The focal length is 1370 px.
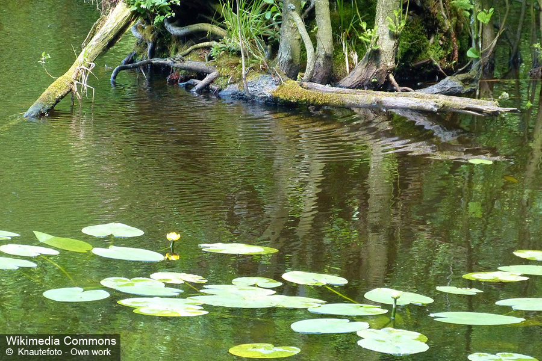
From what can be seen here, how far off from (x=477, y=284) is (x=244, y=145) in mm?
6579

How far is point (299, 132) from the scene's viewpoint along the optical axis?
14.7 m

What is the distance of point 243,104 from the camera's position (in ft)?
58.5

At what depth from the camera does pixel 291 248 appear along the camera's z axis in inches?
319

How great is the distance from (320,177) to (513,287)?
4467 millimetres

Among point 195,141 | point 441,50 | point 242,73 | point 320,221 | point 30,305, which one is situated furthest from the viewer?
point 441,50

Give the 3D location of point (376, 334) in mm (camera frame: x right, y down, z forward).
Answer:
(390, 568, 5062)

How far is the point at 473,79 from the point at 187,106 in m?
4.83

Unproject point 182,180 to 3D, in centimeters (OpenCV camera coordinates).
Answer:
(-71, 0, 1098)

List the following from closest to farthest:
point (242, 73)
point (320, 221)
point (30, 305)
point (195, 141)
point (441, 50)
1. point (30, 305)
2. point (320, 221)
3. point (195, 141)
4. point (242, 73)
5. point (441, 50)

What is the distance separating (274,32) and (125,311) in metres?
13.9

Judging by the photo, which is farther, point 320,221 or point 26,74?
point 26,74

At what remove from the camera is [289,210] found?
9586mm

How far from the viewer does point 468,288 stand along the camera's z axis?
686cm

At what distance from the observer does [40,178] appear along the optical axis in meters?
10.7

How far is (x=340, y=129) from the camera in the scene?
15.0 meters

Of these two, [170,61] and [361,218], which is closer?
[361,218]

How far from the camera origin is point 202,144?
13367mm

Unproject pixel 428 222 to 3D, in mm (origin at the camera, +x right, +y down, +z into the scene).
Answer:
(1054, 284, 9180)

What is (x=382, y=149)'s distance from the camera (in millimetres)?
13305

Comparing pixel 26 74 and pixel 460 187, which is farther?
pixel 26 74

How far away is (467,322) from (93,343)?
1.56 metres

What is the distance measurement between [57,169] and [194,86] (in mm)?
8618
